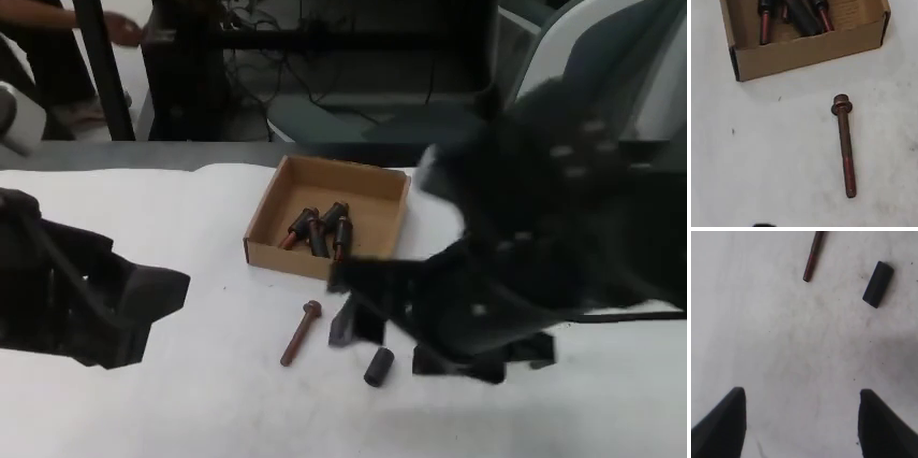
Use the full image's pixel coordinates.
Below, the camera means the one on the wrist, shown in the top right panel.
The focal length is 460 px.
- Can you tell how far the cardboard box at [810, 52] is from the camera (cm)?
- About 37 cm.
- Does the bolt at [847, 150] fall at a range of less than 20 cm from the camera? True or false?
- False.
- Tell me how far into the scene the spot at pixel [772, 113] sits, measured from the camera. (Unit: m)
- About 0.37 m.
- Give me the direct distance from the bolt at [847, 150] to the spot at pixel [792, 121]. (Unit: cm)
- About 5 cm.
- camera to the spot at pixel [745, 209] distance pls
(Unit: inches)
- About 13 in.
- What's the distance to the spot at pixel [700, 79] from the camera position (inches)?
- About 15 in.
